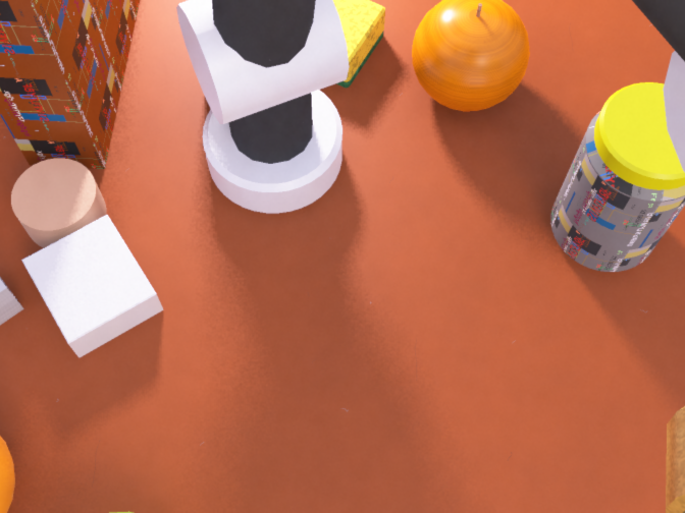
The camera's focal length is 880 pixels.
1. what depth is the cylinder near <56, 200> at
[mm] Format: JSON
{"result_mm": 560}
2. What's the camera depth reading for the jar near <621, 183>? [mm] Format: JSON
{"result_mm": 486}
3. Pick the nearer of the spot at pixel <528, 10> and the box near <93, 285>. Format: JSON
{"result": "box near <93, 285>"}
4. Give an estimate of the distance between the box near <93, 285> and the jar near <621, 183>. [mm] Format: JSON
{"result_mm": 316}
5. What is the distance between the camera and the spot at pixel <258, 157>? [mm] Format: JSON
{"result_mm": 563}
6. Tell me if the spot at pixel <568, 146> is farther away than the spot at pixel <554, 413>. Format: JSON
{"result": true}
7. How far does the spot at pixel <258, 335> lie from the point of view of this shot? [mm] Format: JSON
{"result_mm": 552}
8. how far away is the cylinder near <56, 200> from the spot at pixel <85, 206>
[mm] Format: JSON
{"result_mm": 19}
